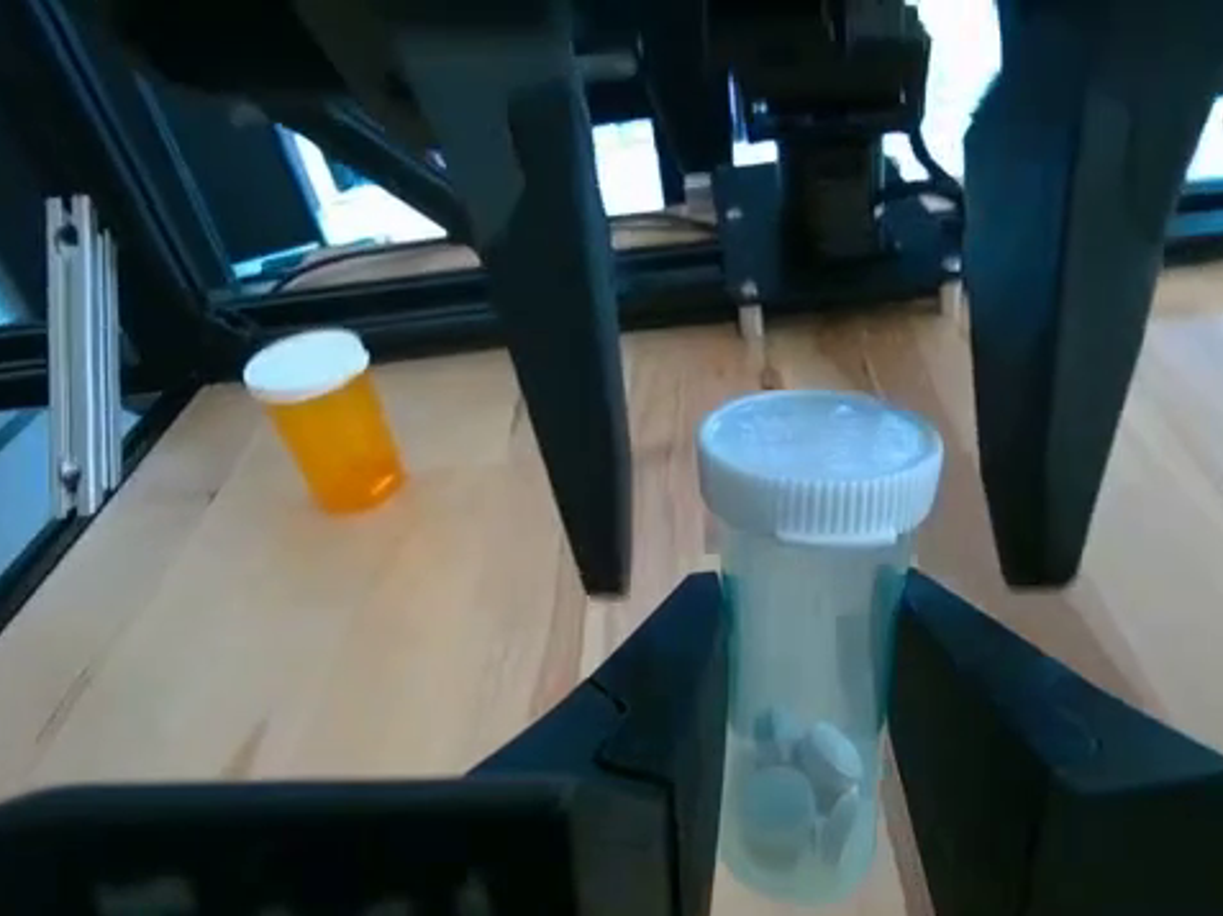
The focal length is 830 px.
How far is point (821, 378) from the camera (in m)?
0.397
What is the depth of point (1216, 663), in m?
0.250
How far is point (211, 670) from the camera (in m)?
0.286
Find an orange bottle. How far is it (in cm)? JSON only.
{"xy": [332, 419], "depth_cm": 32.3}
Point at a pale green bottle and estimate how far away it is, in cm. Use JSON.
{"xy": [806, 653], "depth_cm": 9.4}
